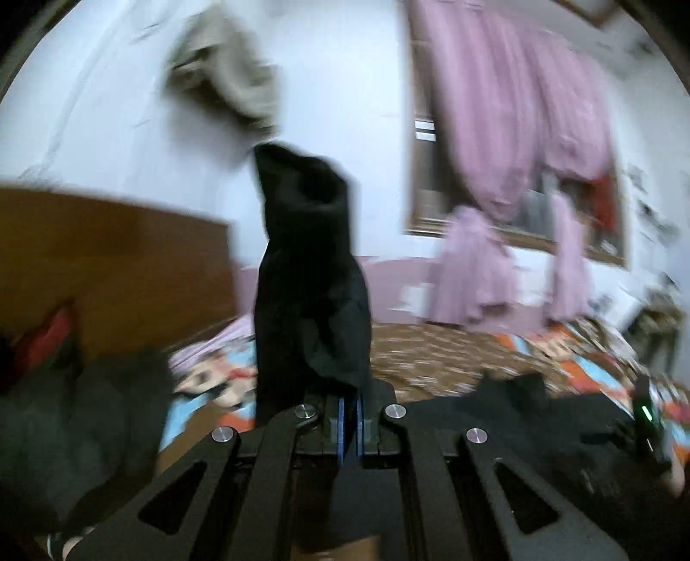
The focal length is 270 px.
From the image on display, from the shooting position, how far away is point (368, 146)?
121.5 cm

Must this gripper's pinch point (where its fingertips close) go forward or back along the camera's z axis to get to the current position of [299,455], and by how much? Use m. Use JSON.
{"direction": "back", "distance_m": 0.066}

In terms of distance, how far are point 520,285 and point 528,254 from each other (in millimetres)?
183

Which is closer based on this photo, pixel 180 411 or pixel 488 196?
pixel 180 411

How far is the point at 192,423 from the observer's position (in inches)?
15.90

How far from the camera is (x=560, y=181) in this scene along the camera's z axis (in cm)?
113.2

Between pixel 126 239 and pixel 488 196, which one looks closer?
pixel 126 239

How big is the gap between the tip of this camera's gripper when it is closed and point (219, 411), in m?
0.467

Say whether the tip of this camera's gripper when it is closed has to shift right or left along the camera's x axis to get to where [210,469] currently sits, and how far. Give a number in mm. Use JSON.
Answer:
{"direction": "left", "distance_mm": 34}

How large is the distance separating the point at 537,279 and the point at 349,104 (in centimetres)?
142.7

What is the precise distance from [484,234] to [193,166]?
4.489ft

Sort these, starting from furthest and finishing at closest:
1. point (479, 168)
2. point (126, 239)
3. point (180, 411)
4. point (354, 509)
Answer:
point (479, 168) > point (126, 239) > point (180, 411) > point (354, 509)

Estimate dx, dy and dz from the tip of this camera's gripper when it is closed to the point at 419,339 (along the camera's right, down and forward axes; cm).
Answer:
(30.1, 16.5, 92.0)

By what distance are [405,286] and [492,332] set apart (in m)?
0.554

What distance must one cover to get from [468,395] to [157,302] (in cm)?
88.0

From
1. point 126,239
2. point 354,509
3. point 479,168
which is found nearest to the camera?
point 354,509

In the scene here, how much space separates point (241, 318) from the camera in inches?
50.56

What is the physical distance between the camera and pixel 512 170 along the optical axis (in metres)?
1.103

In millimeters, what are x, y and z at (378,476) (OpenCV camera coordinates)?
(31, 179, 209)

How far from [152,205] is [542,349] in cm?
164.1

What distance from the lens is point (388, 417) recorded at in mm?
76

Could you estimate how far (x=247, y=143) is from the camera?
4.059ft

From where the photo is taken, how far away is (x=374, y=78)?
1.157 meters

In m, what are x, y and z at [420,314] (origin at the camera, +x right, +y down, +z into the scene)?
(0.372, 0.117, 1.290)

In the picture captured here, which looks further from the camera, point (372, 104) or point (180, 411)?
point (372, 104)

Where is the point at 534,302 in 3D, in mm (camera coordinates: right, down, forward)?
(1065, 62, 1221)

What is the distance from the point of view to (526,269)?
1.209 metres
